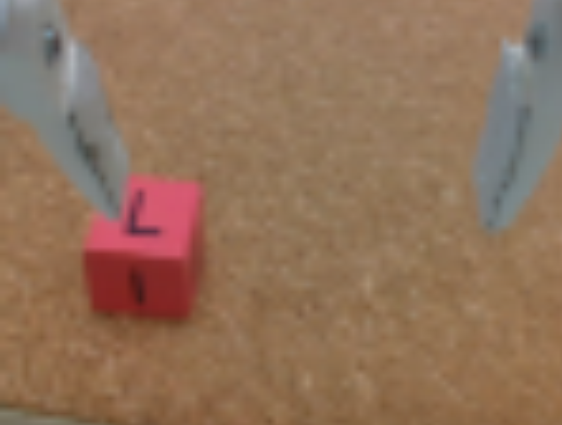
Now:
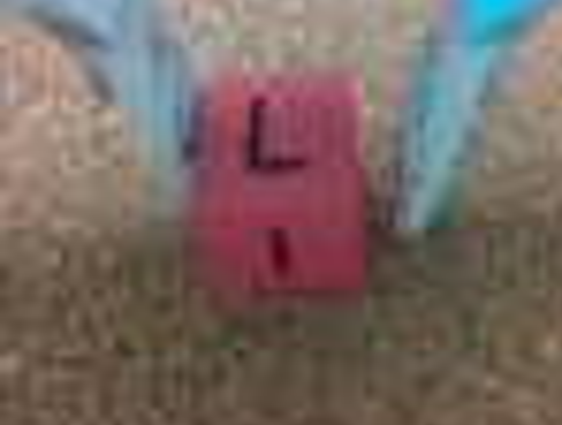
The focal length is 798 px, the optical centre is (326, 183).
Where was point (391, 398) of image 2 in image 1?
[201, 392]
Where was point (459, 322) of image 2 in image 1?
[255, 356]
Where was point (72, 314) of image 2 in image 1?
[15, 309]
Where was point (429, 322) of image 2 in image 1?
[237, 353]
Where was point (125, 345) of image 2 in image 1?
[44, 333]
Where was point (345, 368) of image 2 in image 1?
[178, 370]
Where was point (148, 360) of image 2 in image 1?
[53, 345]
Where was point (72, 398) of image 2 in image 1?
[3, 358]
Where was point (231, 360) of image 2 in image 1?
[109, 354]
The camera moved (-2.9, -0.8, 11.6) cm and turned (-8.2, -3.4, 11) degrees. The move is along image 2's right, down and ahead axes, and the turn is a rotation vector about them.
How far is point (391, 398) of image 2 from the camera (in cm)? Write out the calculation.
Same point in image 1: (201, 392)
Lens distortion: small
Corrected for the turn = (201, 392) rotated by (8.2, 3.4, -11) degrees = (282, 288)
Disparity in y = 288 - 398 = -110 px
Pixels from centre = 288 - 183 = 105 px
Depth = (focal length × move down - pixels from centre × move ahead) / disparity = (798 × (-0.8) - 105 × 11.6) / (-110) = (-638.4 - 1218) / (-110) = -1856.4 / (-110) = 16.9 cm
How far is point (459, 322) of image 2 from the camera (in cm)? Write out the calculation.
Same point in image 1: (255, 356)
Lens distortion: small
Corrected for the turn = (255, 356) rotated by (8.2, 3.4, -11) degrees = (326, 245)
Disparity in x = 326 - 459 = -133 px
Pixels from centre = 326 - 326 = 0 px
Depth = (focal length × move right - pixels from centre × move ahead) / disparity = (798 × (-2.9) - 0 × 11.6) / (-133) = (-2314.2 - 0) / (-133) = -2314.2 / (-133) = 17.4 cm
